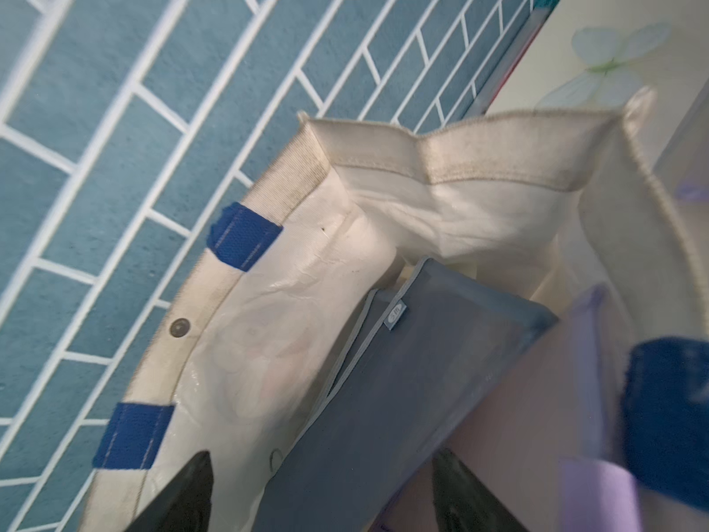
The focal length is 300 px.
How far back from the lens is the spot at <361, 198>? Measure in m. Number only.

0.202

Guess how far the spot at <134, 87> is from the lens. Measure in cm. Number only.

17.7

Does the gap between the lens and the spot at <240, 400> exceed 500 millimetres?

Nope

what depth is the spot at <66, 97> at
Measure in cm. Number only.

15.8

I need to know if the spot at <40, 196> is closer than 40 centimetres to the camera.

Yep

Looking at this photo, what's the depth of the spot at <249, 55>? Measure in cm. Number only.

21.6

